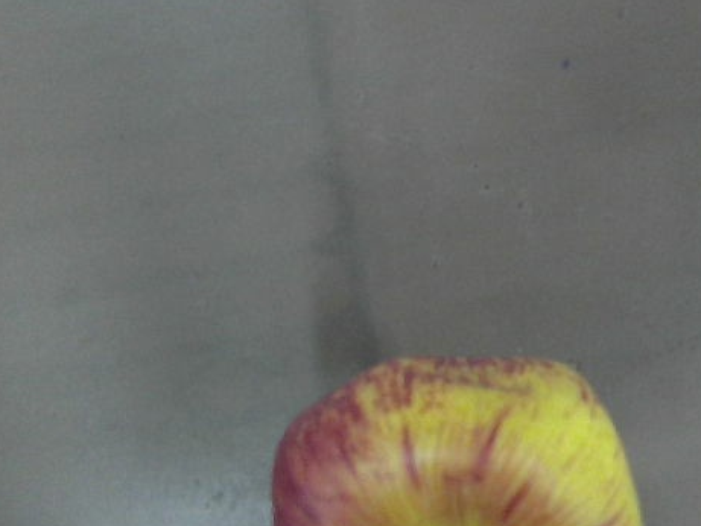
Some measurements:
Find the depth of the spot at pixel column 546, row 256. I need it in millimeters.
176 millimeters.
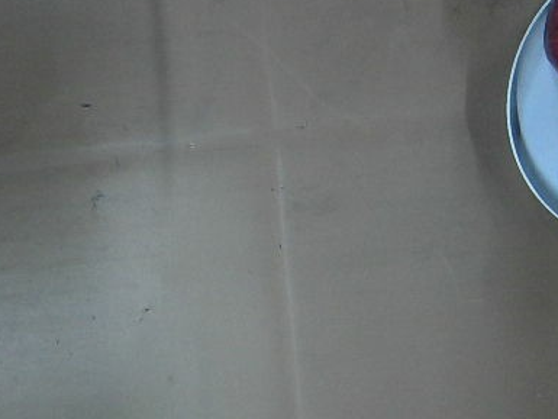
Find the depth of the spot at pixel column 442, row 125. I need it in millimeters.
435 millimeters.
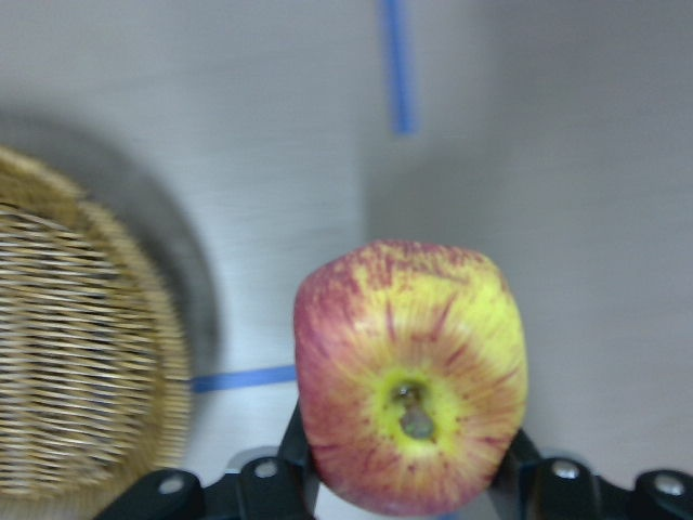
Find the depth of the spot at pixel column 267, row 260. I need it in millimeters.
265 millimeters.
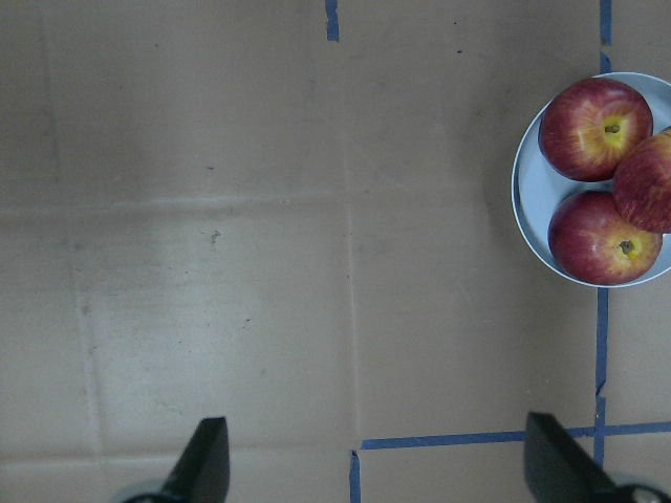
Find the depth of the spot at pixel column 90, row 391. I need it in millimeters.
452 millimeters.
